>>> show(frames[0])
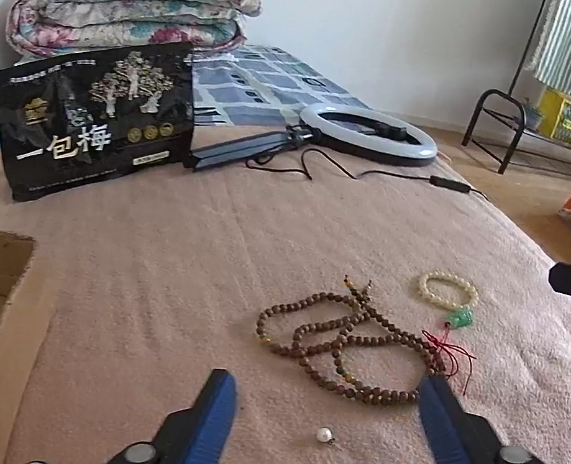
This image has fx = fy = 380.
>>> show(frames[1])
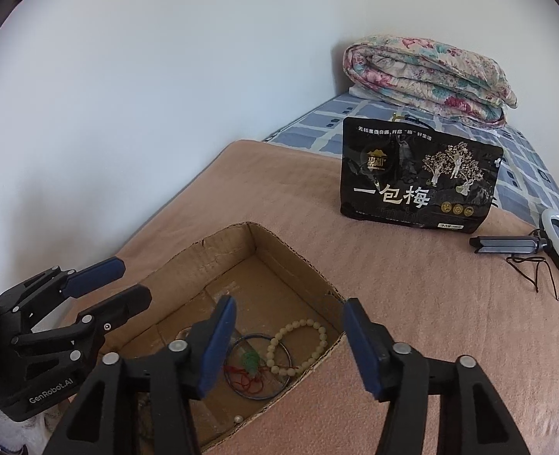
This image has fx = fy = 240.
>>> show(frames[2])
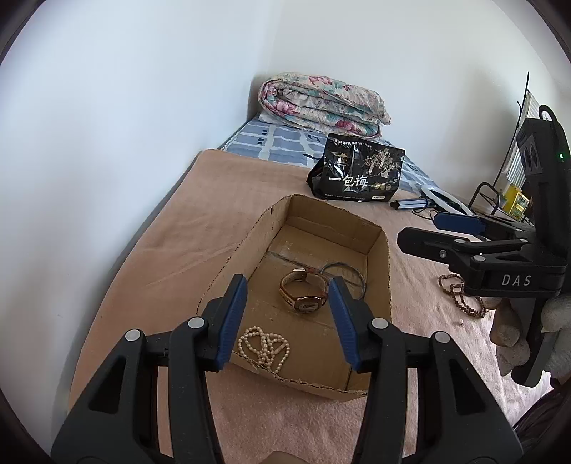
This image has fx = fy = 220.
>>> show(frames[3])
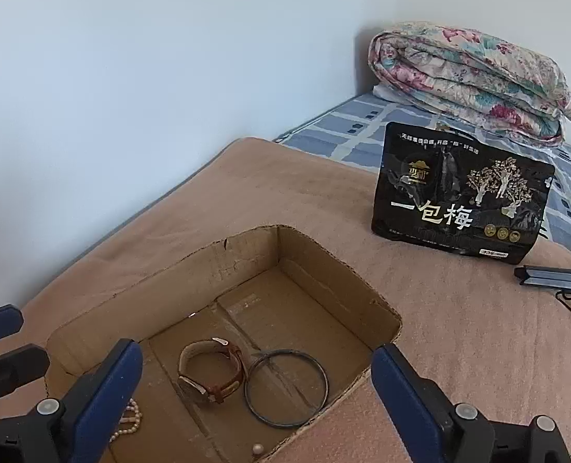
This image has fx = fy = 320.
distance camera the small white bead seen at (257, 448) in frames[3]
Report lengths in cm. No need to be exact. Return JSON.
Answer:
{"result_cm": 20}
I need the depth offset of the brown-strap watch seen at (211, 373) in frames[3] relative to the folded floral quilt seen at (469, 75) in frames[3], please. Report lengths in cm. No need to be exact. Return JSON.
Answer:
{"result_cm": -57}
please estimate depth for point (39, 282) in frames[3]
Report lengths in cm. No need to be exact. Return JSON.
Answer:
{"result_cm": 33}
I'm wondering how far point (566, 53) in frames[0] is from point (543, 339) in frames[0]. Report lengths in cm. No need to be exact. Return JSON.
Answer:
{"result_cm": 207}
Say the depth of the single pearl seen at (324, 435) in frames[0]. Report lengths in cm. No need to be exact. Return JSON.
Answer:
{"result_cm": 21}
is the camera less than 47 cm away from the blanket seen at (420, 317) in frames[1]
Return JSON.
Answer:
{"result": true}
